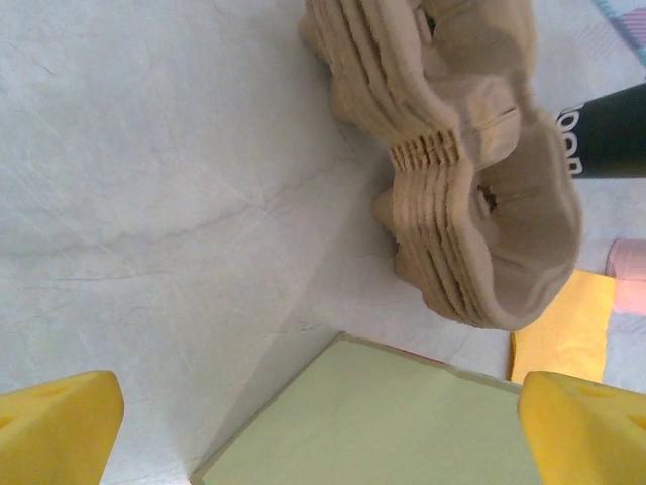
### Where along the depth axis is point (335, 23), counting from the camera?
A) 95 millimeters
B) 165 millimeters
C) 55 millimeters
B

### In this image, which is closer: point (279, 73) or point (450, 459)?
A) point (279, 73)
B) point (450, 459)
B

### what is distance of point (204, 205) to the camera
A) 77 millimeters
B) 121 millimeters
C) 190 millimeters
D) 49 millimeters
C

